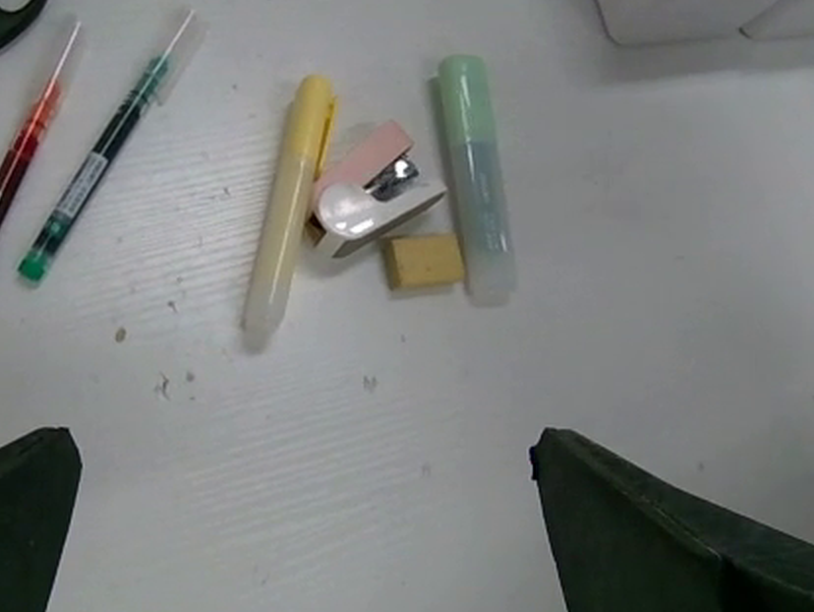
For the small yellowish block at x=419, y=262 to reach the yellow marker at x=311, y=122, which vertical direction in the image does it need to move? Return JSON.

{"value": "up"}

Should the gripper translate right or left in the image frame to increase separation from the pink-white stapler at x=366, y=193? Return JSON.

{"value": "left"}

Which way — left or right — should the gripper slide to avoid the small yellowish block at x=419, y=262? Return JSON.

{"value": "left"}

